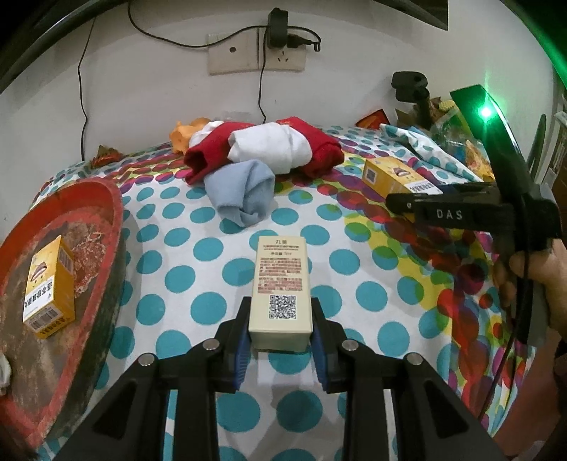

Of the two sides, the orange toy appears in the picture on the left.
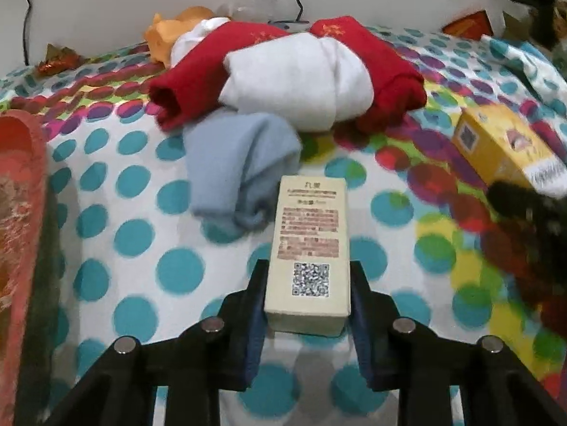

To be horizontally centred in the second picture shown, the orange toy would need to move right.
